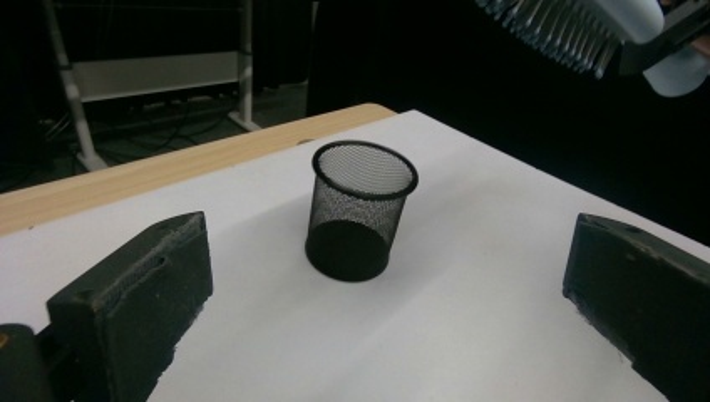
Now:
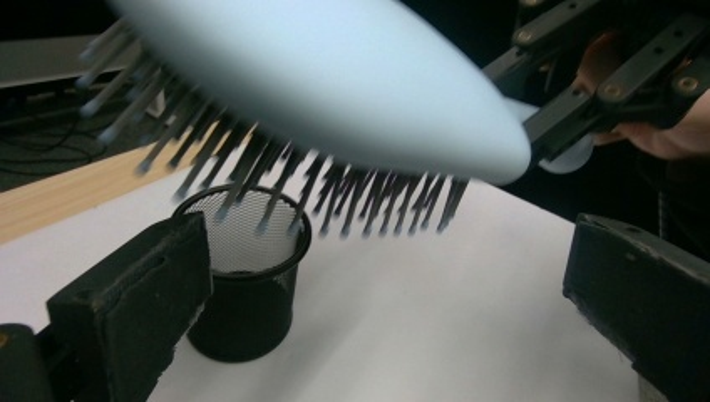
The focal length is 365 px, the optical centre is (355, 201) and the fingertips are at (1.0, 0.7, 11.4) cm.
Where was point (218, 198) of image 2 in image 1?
[338, 150]
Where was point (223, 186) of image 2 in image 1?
[344, 142]
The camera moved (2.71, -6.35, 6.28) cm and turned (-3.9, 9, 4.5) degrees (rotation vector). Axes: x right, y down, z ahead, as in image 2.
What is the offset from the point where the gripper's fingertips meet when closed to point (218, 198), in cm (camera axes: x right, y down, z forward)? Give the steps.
Match in image 1: (338, 150)
Lens distortion: small
Without the rotation = (338, 150) rotated by (3.9, -9, -4.5) degrees = (274, 127)
Shift in y = 127 - 198 = -71 px
Pixels from centre = 127 - 201 = -74 px
Depth = (focal length · move down - pixels from centre · move ahead) / shift = (365 · (-6.35) - (-74) · 6.28) / (-71) = (-2317.75 - (-464.72)) / (-71) = -1853.03 / (-71) = 26.1 cm
Right of the camera = (x - centre x) · depth / focal length = (218 - 355) · 26.1 / 365 = -9.8 cm
Down from the camera = (y - centre y) · depth / focal length = (198 - 201) · 26.1 / 365 = -0.2 cm
From the fingertips = (right, down, depth) - fingertips = (-9.8, -0.2, 26.1) - (1.0, 0.7, 11.4) = (-10.8, -0.9, 14.7) cm
Between the fingers? no
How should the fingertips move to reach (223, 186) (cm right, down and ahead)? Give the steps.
Match in image 1: (344, 142)
Lens distortion: small
Without the rotation = (344, 142) rotated by (3.9, -9, -4.5) degrees = (280, 118)
Shift in y = 118 - 186 = -68 px
Pixels from centre = 118 - 201 = -83 px
Depth = (focal length · move down - pixels from centre · move ahead) / shift = (365 · (-6.35) - (-83) · 6.28) / (-68) = (-2317.75 - (-521.24)) / (-68) = -1796.51 / (-68) = 26.4 cm
Right of the camera = (x - centre x) · depth / focal length = (223 - 355) · 26.4 / 365 = -9.5 cm
Down from the camera = (y - centre y) · depth / focal length = (186 - 201) · 26.4 / 365 = -1.1 cm
From the fingertips = (right, down, depth) - fingertips = (-9.5, -1.1, 26.4) - (1.0, 0.7, 11.4) = (-10.5, -1.8, 15.0) cm
Between the fingers? no
